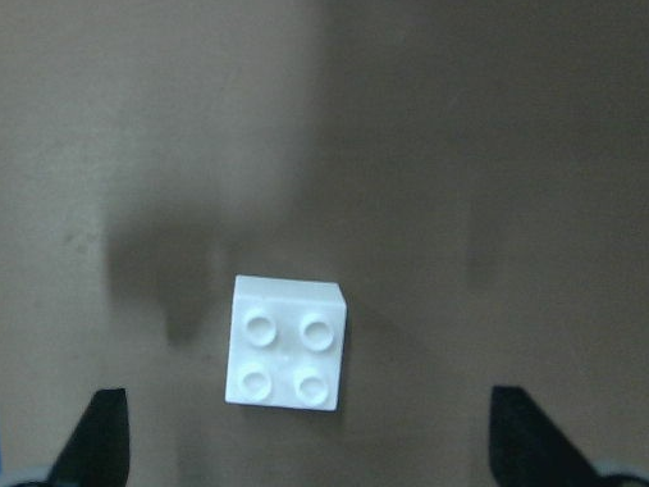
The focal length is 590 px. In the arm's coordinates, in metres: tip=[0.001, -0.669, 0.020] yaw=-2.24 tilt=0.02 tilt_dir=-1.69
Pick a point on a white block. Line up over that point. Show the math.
White block: pixel (286, 342)
Going straight down, the gripper lands at: (310, 387)
Gap right in the image ≈ -0.007 m
Gap up in the image ≈ 0.012 m
Image right, in the arm's axes = (cos(yaw), sin(yaw)) = (cos(-2.24), sin(-2.24)) = (-0.620, -0.784)
Image up, in the arm's axes = (-sin(yaw), cos(yaw)) = (0.784, -0.620)
Move = gap right × image right + gap up × image up = -0.007 × (-0.620, -0.784) + 0.012 × (0.784, -0.620) = (0.014, -0.002) m
New position = tip + move = (0.001, -0.669) + (0.014, -0.002) = (0.015, -0.671) m
Distance to move = √(0.014² + (-0.002)²) = 0.014 m
Already lined up (within 0.02 m)? 0.014 < 0.02, so yes
